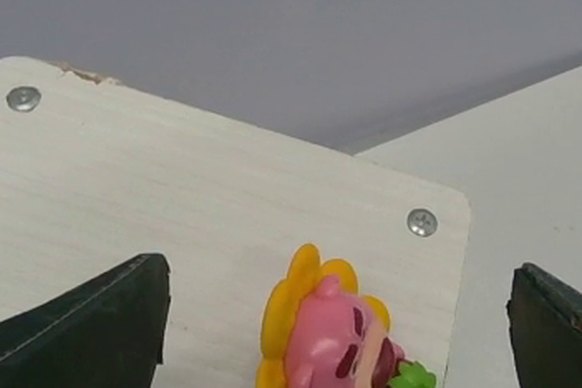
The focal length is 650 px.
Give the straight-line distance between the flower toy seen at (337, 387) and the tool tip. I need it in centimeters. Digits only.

3.4

